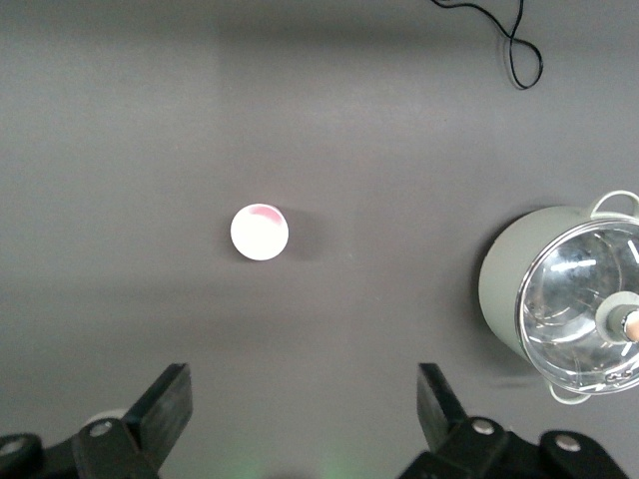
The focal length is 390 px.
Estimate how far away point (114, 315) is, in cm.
61.3
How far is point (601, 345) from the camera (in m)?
0.546
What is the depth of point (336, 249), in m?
0.612
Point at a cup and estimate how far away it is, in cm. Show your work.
Location: (261, 233)
Edge pixels: (230, 232), (288, 232)
Size in the image = 288 - 230 = 58 px
True size ≈ 7.8 cm
Depth = focal length * true size / size in the image = 390 * 7.8 / 58 = 52.4 cm
